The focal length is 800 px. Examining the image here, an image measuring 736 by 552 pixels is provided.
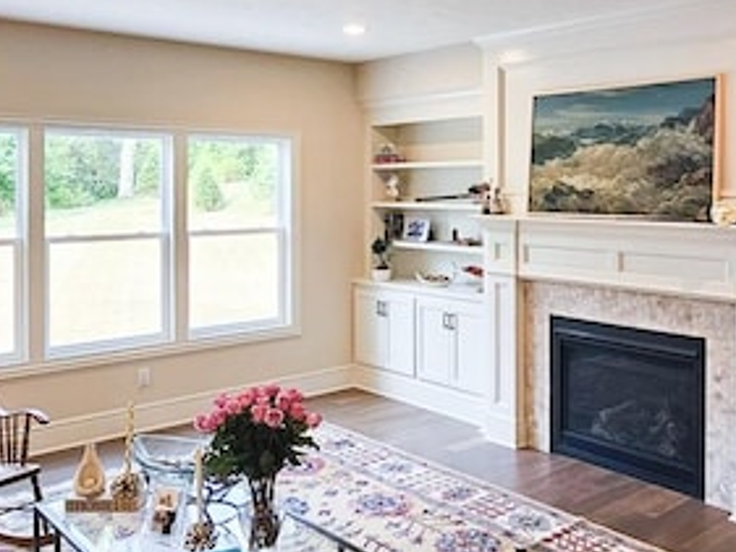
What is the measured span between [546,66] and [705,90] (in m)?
1.09

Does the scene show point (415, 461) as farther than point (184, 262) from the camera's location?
No

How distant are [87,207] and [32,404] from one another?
1.29 metres

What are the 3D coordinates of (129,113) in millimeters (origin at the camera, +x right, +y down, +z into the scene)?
(-1551, -1070, 5385)

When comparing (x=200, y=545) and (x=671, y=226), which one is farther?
(x=671, y=226)

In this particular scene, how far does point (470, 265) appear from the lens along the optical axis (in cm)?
598

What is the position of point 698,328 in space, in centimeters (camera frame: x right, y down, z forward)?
(176, 28, 411)

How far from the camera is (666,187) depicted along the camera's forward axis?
13.7ft

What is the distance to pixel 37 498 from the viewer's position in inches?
145

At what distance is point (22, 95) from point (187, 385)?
85.8 inches

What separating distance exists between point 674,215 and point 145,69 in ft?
11.6

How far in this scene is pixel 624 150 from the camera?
14.3 feet

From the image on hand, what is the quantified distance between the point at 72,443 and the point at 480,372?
2716 millimetres

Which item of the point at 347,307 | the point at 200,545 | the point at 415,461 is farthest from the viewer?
the point at 347,307

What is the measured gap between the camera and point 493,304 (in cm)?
520

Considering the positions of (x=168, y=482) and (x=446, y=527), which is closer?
(x=168, y=482)

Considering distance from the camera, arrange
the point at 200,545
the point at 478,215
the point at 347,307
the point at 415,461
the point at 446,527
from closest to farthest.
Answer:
the point at 200,545 < the point at 446,527 < the point at 415,461 < the point at 478,215 < the point at 347,307

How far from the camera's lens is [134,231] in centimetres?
557

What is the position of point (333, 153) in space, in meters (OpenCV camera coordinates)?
(-0.25, -0.98, 6.39)

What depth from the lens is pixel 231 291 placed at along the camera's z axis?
19.9 feet

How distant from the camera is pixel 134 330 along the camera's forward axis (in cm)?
561

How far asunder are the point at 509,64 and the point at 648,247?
5.02 ft

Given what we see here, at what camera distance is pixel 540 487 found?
430 centimetres
